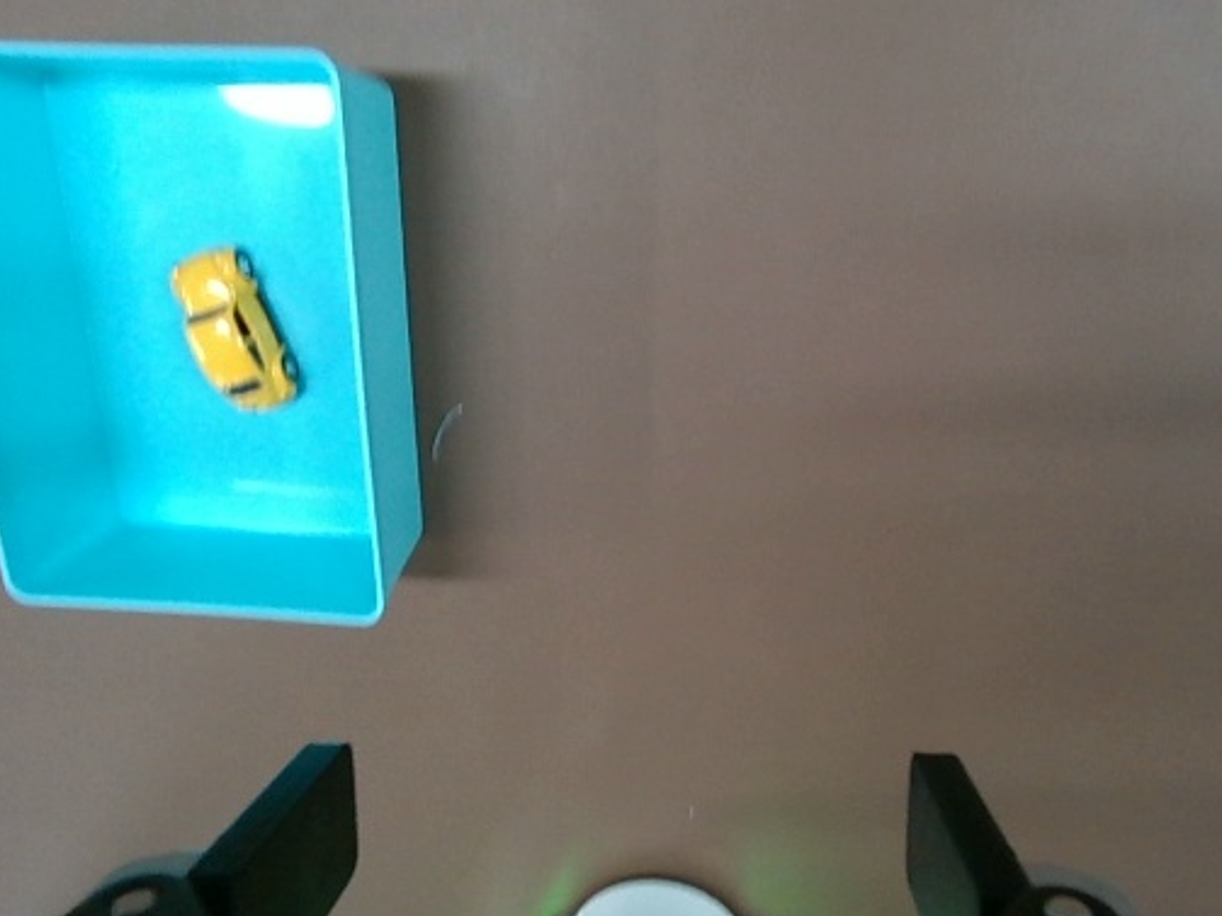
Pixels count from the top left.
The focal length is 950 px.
Planning a pinch grasp: is the yellow beetle car narrower than the 30 millimeters finger gap? -> no
The yellow beetle car near (234,331) to the turquoise bin near (375,343), how far in millimeters? -> 111 millimeters
Could you tell me how long the yellow beetle car is in the real world in millimeters? -> 103 millimeters
Find the depth of the turquoise bin. Answer in millimeters. -> 543 millimeters
